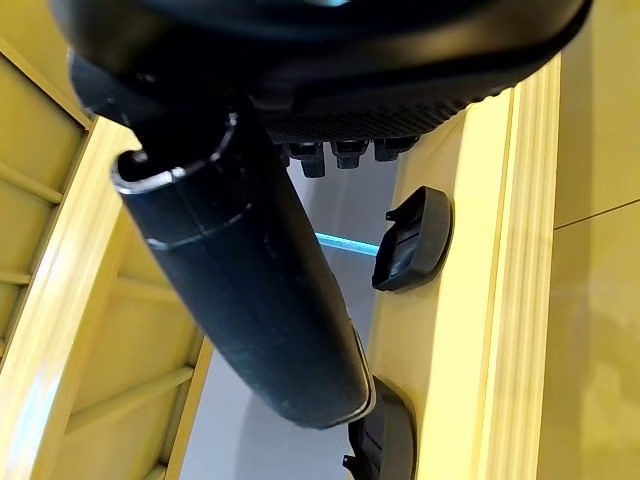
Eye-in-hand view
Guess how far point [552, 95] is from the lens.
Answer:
approximately 35.3 cm
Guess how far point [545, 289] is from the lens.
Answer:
approximately 28.3 cm
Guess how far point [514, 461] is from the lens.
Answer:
approximately 24.0 cm
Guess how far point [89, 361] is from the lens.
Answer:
approximately 28.3 cm
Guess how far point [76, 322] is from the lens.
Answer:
approximately 25.4 cm
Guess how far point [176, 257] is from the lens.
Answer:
approximately 6.1 cm
